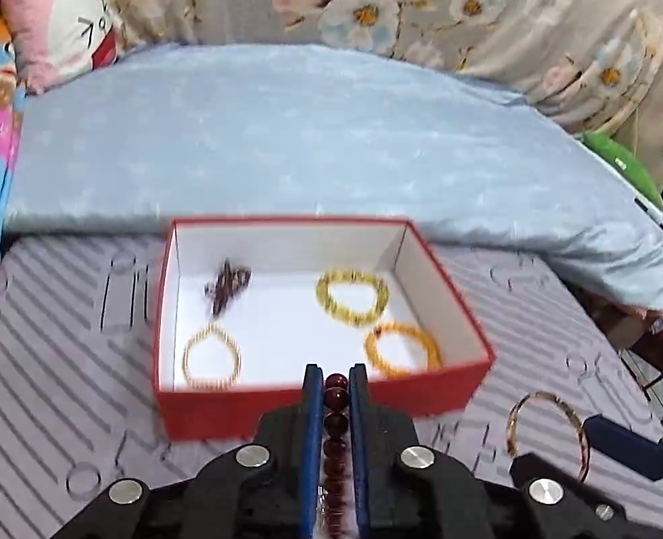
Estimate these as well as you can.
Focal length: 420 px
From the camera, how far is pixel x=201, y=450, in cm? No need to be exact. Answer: 25 cm, roughly.
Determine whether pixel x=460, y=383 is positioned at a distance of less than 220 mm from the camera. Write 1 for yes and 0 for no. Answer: 0
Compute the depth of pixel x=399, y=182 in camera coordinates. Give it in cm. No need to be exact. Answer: 54 cm from the camera.
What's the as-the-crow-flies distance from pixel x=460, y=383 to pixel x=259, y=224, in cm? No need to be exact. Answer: That's roughly 22 cm.
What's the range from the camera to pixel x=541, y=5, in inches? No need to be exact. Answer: Estimated at 37 in.
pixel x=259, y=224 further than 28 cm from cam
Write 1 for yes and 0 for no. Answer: 1
